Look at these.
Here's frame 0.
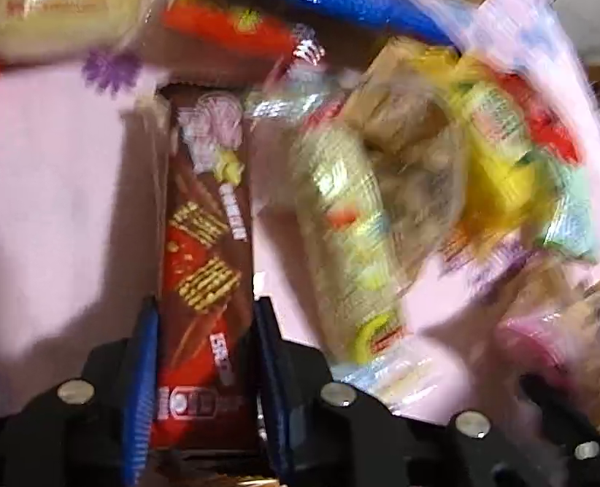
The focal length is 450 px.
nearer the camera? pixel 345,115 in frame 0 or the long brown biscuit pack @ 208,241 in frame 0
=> The nearer one is the long brown biscuit pack @ 208,241 in frame 0.
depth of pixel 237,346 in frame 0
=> It's 0.109 m away.
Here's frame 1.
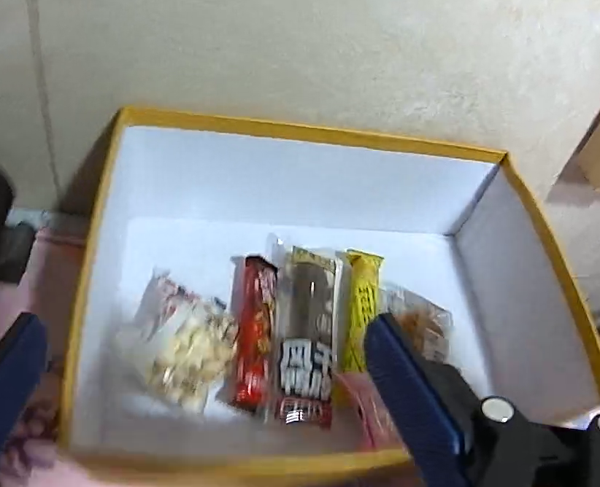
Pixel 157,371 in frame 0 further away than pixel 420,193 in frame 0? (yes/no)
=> no
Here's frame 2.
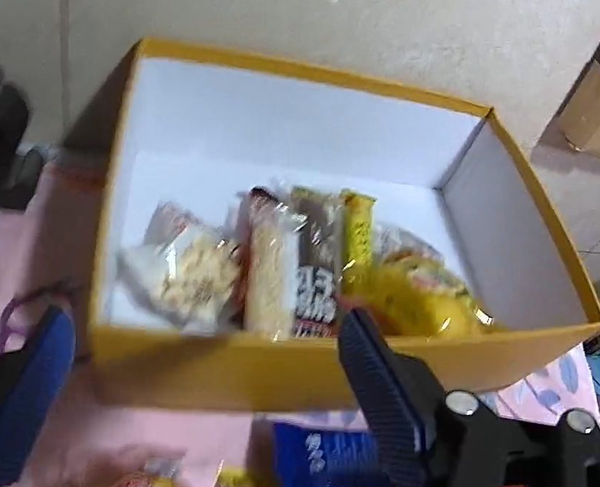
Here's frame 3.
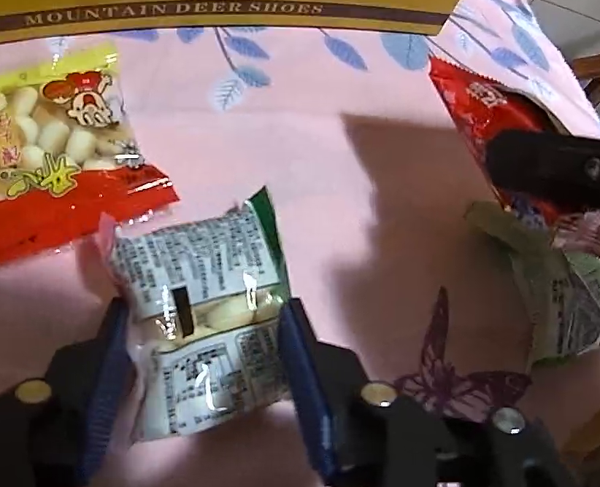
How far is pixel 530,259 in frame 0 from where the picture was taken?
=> It's roughly 0.232 m from the lens.
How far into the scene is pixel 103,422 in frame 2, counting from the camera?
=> 0.237 m from the camera.
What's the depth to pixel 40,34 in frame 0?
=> 0.128 m, roughly.
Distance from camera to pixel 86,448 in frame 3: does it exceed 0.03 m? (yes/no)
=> yes
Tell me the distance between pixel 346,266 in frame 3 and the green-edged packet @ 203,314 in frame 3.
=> Straight line: 0.061 m.
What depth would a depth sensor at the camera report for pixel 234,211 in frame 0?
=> Estimated at 0.122 m.
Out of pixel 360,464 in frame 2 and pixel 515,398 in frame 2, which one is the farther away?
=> The more distant is pixel 515,398 in frame 2.
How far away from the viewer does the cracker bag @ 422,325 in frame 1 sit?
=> Estimated at 0.341 m.
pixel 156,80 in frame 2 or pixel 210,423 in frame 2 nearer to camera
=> Pixel 210,423 in frame 2 is closer.
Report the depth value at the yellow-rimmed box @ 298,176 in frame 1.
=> Roughly 0.350 m from the viewpoint.
